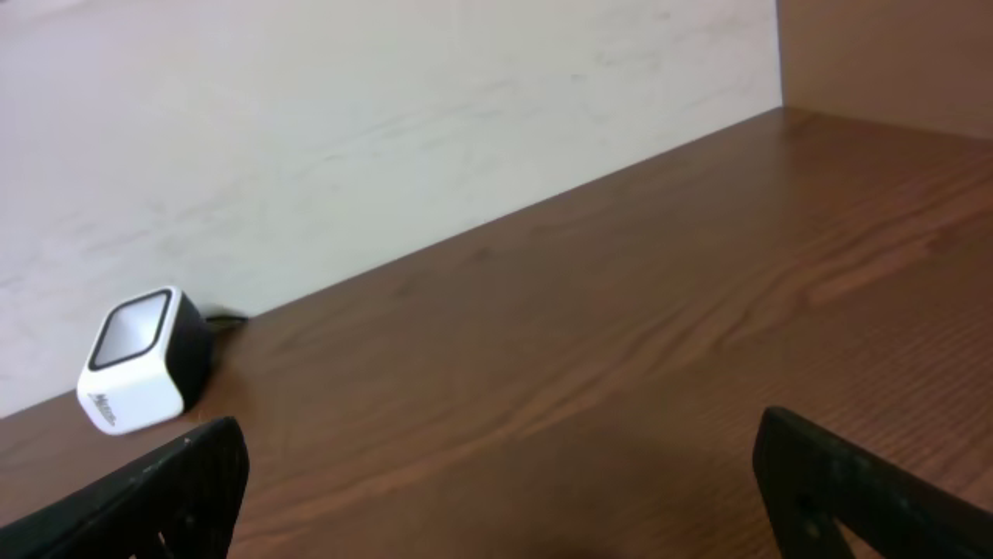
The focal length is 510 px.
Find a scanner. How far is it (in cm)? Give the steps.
Position in the image: (143, 362)
Opposite edges: (119, 434), (182, 290)
Apparent size = √((182 - 119)² + (434 - 290)²) = 157 px
Real size ≈ 14.1 cm
Distance from the camera = focal length · real size / apparent size = 510 · 14.1 / 157 = 45.8 cm
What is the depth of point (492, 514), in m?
0.28
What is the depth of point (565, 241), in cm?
51.1
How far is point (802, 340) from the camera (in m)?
0.31
